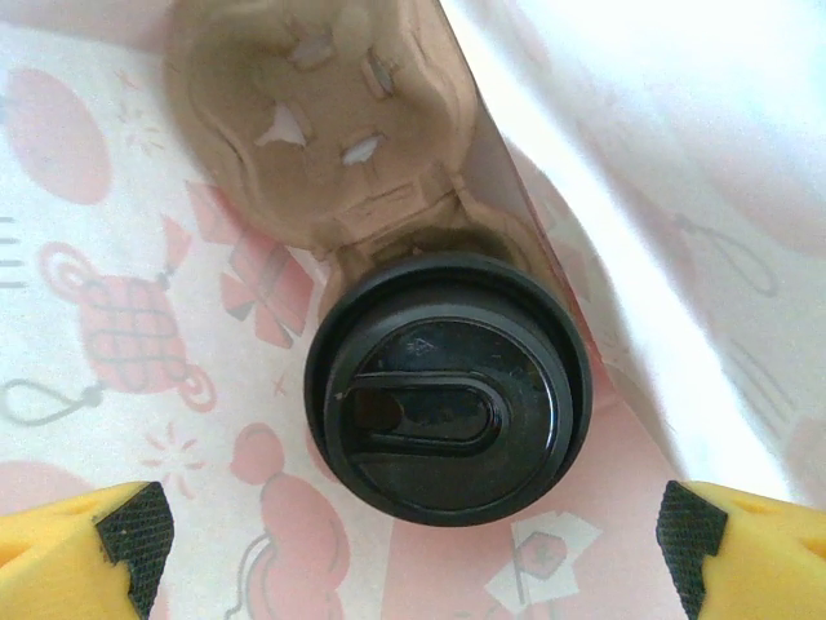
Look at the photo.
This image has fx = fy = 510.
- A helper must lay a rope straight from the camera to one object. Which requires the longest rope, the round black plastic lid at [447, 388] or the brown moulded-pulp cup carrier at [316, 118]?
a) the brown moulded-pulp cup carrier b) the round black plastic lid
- a
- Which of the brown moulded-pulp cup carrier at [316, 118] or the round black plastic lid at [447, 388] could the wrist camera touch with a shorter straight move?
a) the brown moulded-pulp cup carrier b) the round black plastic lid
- b
